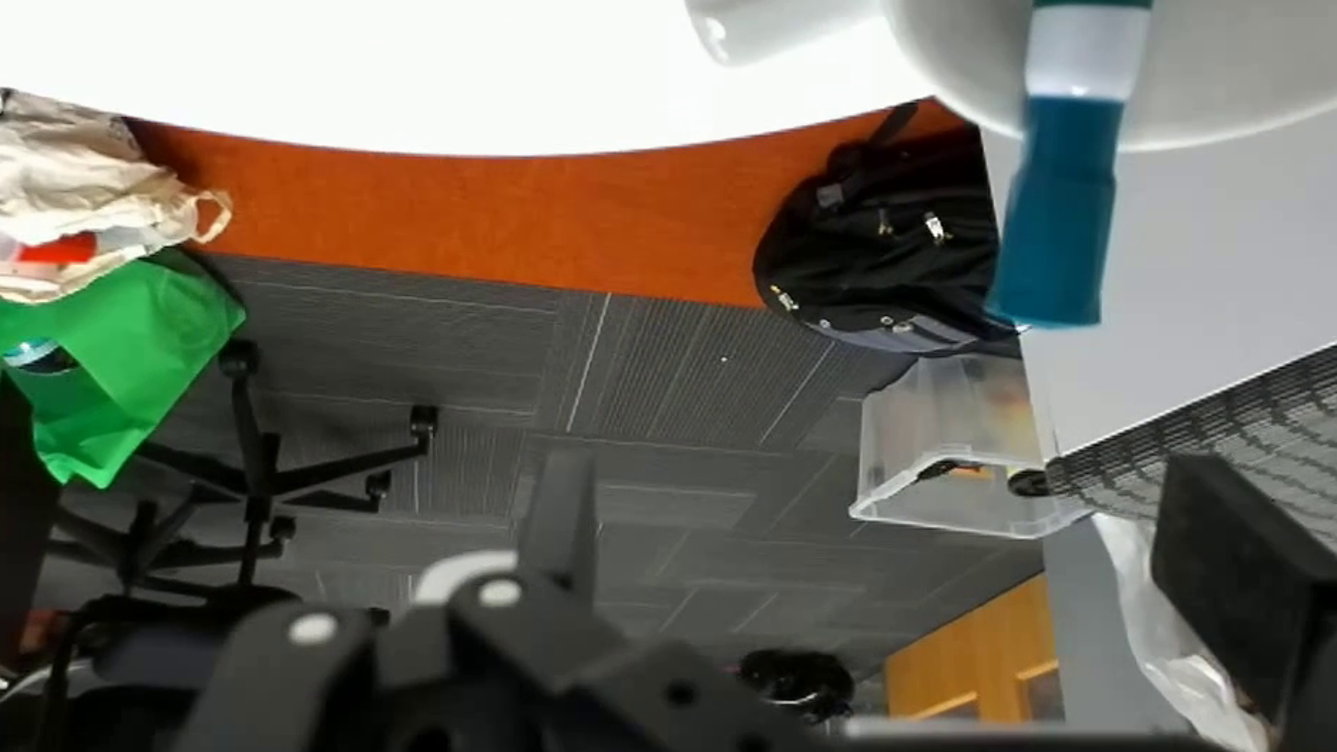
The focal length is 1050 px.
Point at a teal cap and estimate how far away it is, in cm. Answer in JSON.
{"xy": [1058, 220], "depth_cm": 15.5}
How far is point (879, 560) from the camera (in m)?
3.315
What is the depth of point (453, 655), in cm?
11.2
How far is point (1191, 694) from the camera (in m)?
1.874
